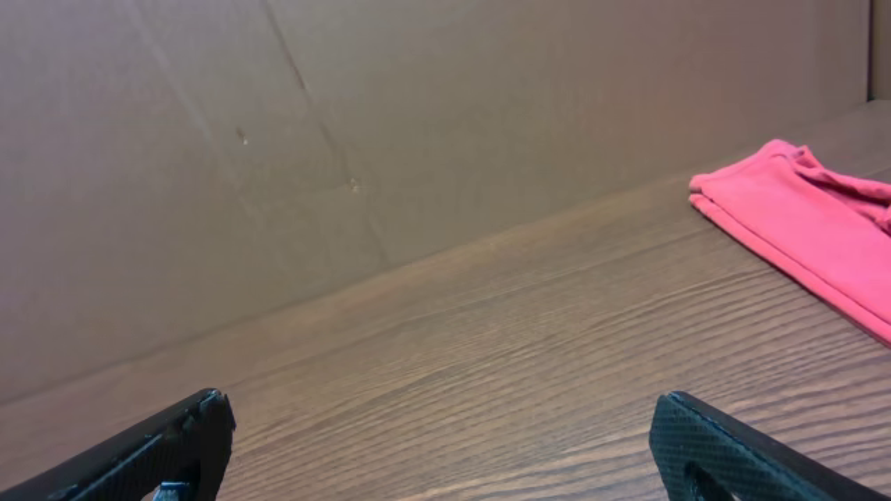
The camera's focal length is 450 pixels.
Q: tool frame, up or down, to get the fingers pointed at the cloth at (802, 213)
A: down
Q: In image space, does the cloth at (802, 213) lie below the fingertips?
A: no
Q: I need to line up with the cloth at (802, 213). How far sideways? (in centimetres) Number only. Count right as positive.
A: 31.3
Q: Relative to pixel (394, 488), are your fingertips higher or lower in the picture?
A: higher
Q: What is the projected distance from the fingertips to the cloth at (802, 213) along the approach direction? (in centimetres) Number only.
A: 29.9
